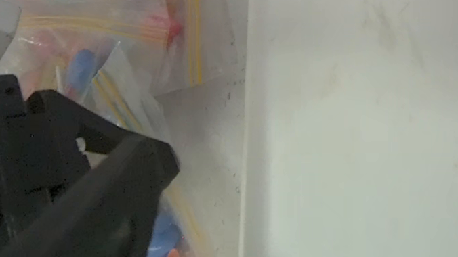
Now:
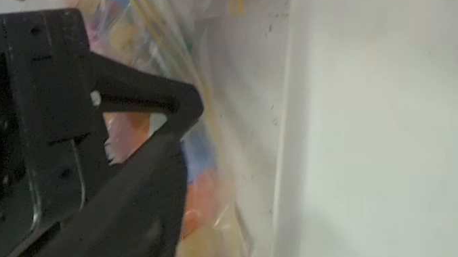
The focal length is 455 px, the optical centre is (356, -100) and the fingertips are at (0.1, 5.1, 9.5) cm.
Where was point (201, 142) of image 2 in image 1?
[168, 220]
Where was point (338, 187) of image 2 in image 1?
[302, 240]
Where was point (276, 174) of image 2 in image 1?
[242, 238]
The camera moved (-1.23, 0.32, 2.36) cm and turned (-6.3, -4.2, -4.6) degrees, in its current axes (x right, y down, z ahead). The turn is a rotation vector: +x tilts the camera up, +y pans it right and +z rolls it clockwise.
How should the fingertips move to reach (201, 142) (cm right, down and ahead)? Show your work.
Match in image 1: (168, 220)
Lens distortion: small, but non-square pixels can throw off triangulation
Depth: about 24.8 cm
Right of the camera: about -8.4 cm
Down from the camera: about 12.4 cm
From the fingertips = (right, down, depth) - fingertips = (-8.4, 12.4, 24.8) - (0.1, 5.1, 9.5) = (-8.5, 7.3, 15.3) cm
Between the fingers? no
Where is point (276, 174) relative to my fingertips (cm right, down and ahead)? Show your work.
Match in image 1: (242, 238)
Lens distortion: small, but non-square pixels can throw off triangulation
Depth: about 21.5 cm
Right of the camera: about -3.8 cm
Down from the camera: about 12.1 cm
From the fingertips = (right, down, depth) - fingertips = (-3.8, 12.1, 21.5) - (0.1, 5.1, 9.5) = (-3.9, 7.0, 12.0) cm
Between the fingers? no
